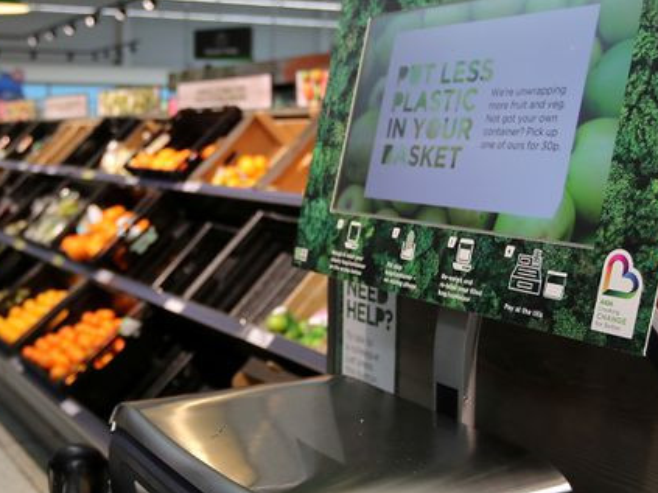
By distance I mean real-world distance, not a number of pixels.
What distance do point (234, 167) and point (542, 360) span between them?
303cm

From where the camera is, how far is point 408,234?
4.11 ft

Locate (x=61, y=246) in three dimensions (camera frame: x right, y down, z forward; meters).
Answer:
(-1.43, 0.00, 5.03)

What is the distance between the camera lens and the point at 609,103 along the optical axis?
3.41 ft

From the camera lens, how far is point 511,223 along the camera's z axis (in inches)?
43.9

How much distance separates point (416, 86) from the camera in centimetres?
130

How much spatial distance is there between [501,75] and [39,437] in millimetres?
3959

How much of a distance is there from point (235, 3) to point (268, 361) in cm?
2107

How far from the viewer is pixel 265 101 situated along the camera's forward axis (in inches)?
178

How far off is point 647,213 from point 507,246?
18 cm

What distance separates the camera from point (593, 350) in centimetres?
122

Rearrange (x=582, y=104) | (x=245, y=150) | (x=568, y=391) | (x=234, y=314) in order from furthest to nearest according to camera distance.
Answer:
(x=245, y=150) → (x=234, y=314) → (x=568, y=391) → (x=582, y=104)

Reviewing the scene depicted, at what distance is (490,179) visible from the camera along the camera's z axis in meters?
1.16

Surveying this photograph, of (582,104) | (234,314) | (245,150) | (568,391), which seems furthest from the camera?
(245,150)

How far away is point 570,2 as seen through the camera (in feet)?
3.63

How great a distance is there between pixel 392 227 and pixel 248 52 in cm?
1694

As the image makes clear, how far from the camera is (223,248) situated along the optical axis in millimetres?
4169

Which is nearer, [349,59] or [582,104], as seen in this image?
[582,104]

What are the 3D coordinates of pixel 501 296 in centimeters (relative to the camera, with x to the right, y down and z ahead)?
(19, 6, 112)

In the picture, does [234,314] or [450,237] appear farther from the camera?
[234,314]

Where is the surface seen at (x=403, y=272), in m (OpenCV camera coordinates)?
(0.09, 0.04, 1.25)

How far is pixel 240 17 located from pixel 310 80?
20654 millimetres

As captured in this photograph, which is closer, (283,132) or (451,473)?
(451,473)
